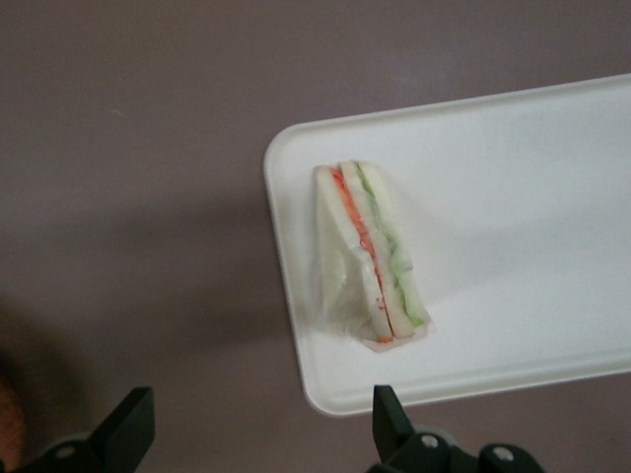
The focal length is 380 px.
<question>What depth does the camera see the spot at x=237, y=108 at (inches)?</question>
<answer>12.1 inches</answer>
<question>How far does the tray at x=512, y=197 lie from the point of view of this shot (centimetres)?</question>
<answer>32.7 centimetres</answer>
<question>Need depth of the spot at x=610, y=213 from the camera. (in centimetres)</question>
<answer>33.2 centimetres</answer>
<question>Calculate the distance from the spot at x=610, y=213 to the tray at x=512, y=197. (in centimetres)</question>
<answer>9.0 centimetres</answer>
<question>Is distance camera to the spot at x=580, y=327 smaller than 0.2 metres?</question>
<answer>no</answer>
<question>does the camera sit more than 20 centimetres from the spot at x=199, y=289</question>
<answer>yes</answer>
